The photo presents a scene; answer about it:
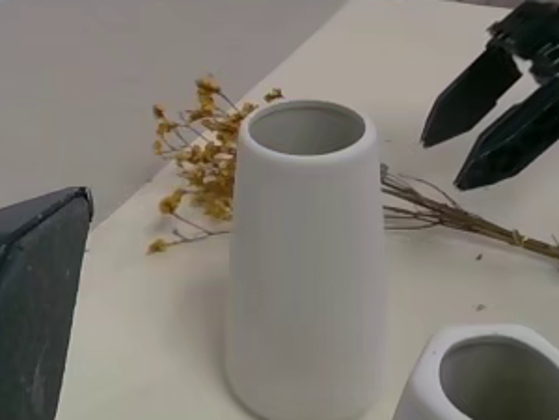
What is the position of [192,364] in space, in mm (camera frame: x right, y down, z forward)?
(-43, 77, 373)

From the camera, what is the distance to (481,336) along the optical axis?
7.75 inches

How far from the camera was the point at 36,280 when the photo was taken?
8.1cm

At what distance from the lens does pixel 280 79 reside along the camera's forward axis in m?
0.65

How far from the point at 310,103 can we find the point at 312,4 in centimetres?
53.5

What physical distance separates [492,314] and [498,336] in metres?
0.20

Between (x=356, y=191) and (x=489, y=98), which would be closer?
(x=356, y=191)

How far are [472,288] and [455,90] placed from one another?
0.394 ft

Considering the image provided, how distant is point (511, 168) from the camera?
0.40 meters

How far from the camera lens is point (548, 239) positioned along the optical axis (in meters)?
0.44

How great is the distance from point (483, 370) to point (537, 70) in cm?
24.1

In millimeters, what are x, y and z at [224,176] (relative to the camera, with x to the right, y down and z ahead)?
(-34, -21, 460)

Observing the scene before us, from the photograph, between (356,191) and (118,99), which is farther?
(118,99)

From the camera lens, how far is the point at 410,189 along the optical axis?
1.579ft

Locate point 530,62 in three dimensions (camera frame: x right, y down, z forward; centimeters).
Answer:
(13.6, -8.0, 39.9)

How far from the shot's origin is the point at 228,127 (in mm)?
450

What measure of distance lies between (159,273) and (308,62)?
0.32 metres

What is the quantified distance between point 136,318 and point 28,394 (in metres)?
0.33

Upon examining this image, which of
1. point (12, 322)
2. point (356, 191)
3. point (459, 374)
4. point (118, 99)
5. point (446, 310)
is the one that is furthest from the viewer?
point (118, 99)

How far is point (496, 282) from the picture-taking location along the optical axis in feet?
1.35

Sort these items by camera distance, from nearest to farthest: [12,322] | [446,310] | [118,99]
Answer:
[12,322]
[446,310]
[118,99]

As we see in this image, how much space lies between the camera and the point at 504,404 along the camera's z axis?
7.83 inches

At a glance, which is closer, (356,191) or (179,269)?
(356,191)
